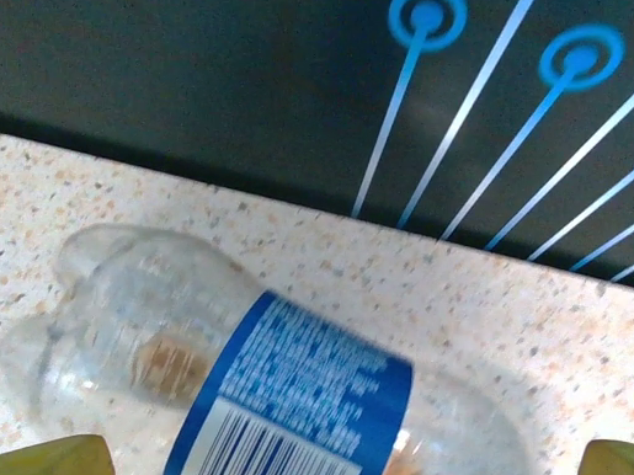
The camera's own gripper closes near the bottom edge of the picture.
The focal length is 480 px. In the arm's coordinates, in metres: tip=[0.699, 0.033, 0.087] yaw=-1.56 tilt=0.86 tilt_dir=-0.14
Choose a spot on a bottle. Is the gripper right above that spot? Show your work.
Bottle: pixel (198, 430)
Where the gripper would land: (341, 464)
Gap right in the image ≈ -0.029 m
Gap up in the image ≈ 0.005 m
Image right, in the arm's axes = (cos(yaw), sin(yaw)) = (cos(-1.56), sin(-1.56)) = (0.011, -1.000)
Image up, in the arm's axes = (-sin(yaw), cos(yaw)) = (1.000, 0.011)
Move = gap right · image right + gap up · image up = -0.029 · (0.011, -1.000) + 0.005 · (1.000, 0.011) = (0.005, 0.029) m
Goal = tip + move = (0.699, 0.033) + (0.005, 0.029) = (0.704, 0.062) m
Distance to move = √(0.005² + 0.029²) = 0.029 m
Lined up (within 0.02 m)? 0.029 ≥ 0.02, so no
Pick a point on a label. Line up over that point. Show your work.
Label: pixel (283, 443)
Where the gripper would land: (341, 464)
Gap right in the image ≈ -0.012 m
Gap up in the image ≈ 0.003 m
Image right, in the arm's axes = (cos(yaw), sin(yaw)) = (cos(-1.56), sin(-1.56)) = (0.011, -1.000)
Image up, in the arm's axes = (-sin(yaw), cos(yaw)) = (1.000, 0.011)
Move = gap right · image right + gap up · image up = -0.012 · (0.011, -1.000) + 0.003 · (1.000, 0.011) = (0.003, 0.012) m
Goal = tip + move = (0.699, 0.033) + (0.003, 0.012) = (0.702, 0.045) m
Distance to move = √(0.003² + 0.012²) = 0.012 m
Already lined up (within 0.02 m)? 0.012 < 0.02, so yes
